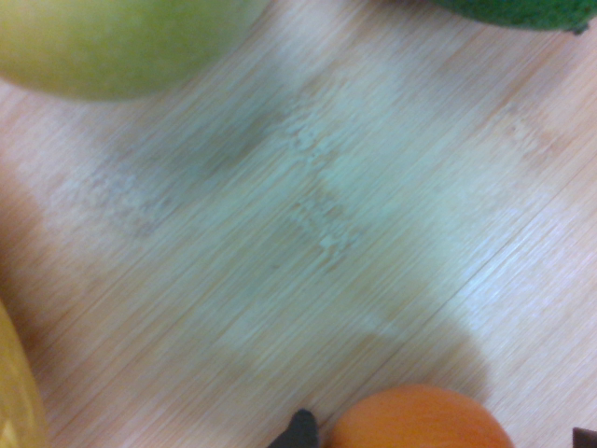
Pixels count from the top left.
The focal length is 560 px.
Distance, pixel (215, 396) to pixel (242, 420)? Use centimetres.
1.0 cm

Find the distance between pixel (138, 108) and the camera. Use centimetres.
14.2 cm

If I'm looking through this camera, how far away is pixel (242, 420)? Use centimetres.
15.2 cm

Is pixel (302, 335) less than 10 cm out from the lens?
no

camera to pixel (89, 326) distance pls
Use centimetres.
14.4 cm

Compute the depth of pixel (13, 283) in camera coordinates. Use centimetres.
14.0 cm

